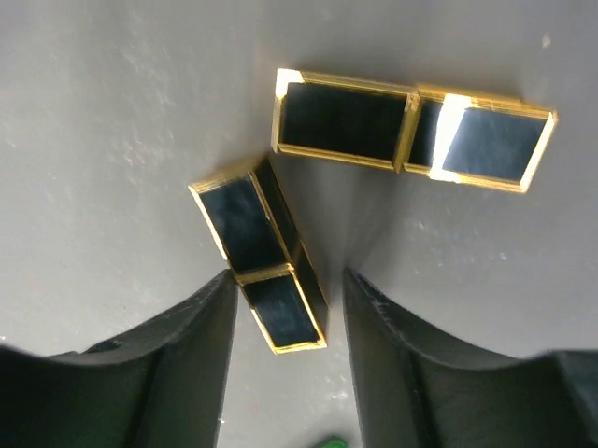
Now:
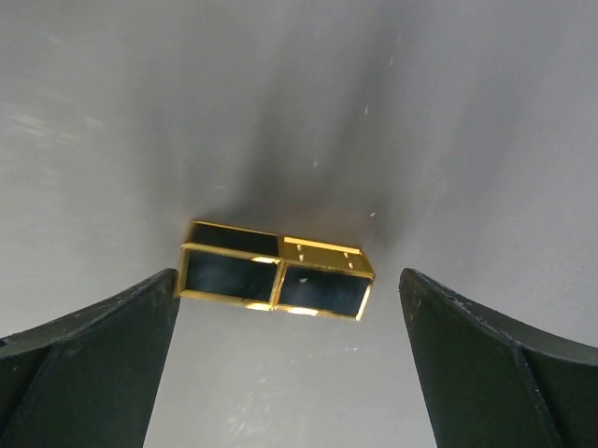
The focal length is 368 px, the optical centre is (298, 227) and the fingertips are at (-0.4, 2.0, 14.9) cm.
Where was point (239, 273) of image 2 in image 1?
[354, 116]
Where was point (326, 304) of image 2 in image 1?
[477, 165]
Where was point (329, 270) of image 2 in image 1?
[484, 106]
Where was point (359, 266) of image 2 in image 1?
[526, 105]
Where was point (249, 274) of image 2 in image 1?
[367, 117]
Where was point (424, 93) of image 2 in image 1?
out of view
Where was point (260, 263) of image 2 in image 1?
[385, 97]
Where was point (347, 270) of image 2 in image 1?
[511, 106]
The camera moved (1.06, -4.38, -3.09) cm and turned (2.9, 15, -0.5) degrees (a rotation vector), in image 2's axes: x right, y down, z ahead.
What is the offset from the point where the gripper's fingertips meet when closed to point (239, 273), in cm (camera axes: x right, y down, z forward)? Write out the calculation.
Match in image 1: (354, 116)
Lens distortion: small
With the camera's turn undone = (354, 116) rotated by (-2.9, -15, 0.5) degrees = (258, 137)
Disparity in y = 137 − 273 = -136 px
Pixels from centre = 137 − 227 = -90 px
Depth = (focal length × move down − pixels from centre × move ahead) ÷ disparity = (368 × (-4.38) − (-90) × (-3.09)) ÷ (-136) = (-1611.84 − 278.1) ÷ (-136) = -1889.94 ÷ (-136) = 13.9 cm
Right of the camera = (x − centre x) × depth ÷ focal length = (239 − 298) × 13.9 ÷ 368 = -2.2 cm
Down from the camera = (y − centre y) × depth ÷ focal length = (273 − 227) × 13.9 ÷ 368 = 1.7 cm
From the fingertips = (right, down, depth) − fingertips = (-2.2, 1.7, 13.9) − (-0.4, 2.0, 14.9) = (-1.8, -0.3, -1.0) cm
If I closed now, would that point be between the fingertips? yes
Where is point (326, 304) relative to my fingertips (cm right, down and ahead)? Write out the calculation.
Match in image 1: (477, 165)
Lens distortion: small
With the camera's turn undone = (477, 165) rotated by (-2.9, -15, 0.5) degrees = (369, 190)
Disparity in y = 190 − 304 = -114 px
Pixels from centre = 190 − 227 = -37 px
Depth = (focal length × move down − pixels from centre × move ahead) ÷ disparity = (368 × (-4.38) − (-37) × (-3.09)) ÷ (-114) = (-1611.84 − 114.33) ÷ (-114) = -1726.17 ÷ (-114) = 15.1 cm
Right of the camera = (x − centre x) × depth ÷ focal length = (326 − 298) × 15.1 ÷ 368 = 1.1 cm
Down from the camera = (y − centre y) × depth ÷ focal length = (304 − 227) × 15.1 ÷ 368 = 3.2 cm
From the fingertips = (right, down, depth) − fingertips = (1.1, 3.2, 15.1) − (-0.4, 2.0, 14.9) = (1.5, 1.2, 0.2) cm
If I closed now, would that point be between the fingertips? yes
